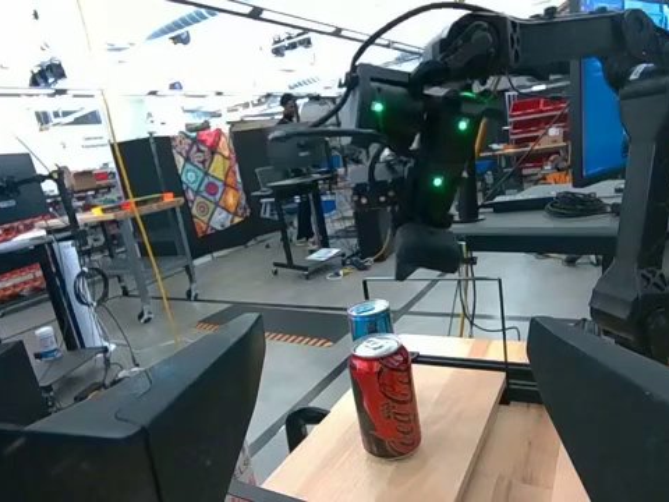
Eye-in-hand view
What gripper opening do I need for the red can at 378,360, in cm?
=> around 6.1 centimeters
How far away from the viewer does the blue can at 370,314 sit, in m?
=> around 0.538 meters
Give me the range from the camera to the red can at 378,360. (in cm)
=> around 45.2 centimeters
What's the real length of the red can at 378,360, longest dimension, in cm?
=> around 13.0 centimeters
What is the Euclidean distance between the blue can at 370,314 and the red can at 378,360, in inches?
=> around 3.7 inches
